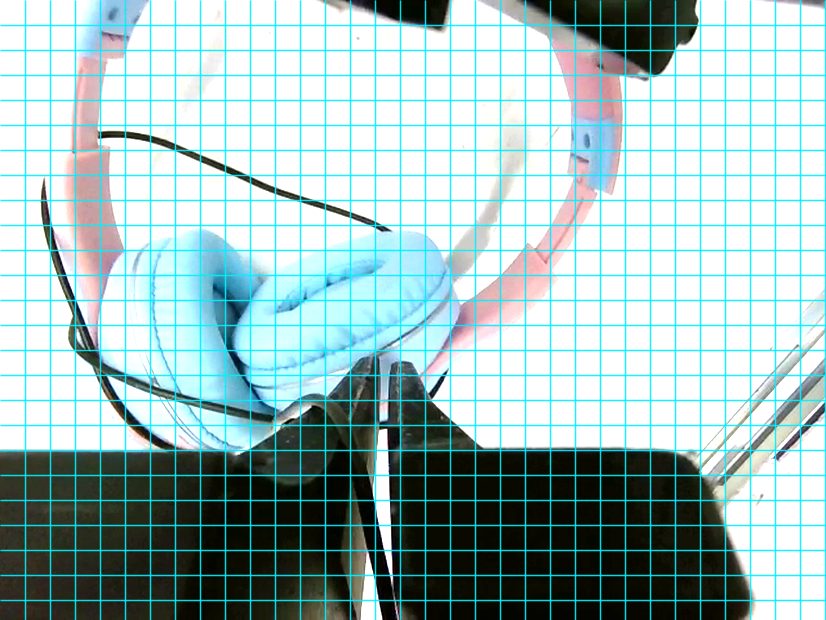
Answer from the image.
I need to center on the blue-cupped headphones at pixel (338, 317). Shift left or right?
The lateral correction needed for the blue-cupped headphones at pixel (338, 317) is to the left.
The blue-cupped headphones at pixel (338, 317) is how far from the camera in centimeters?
From the viewpoint of this photo, the blue-cupped headphones at pixel (338, 317) is 16.4 cm away.
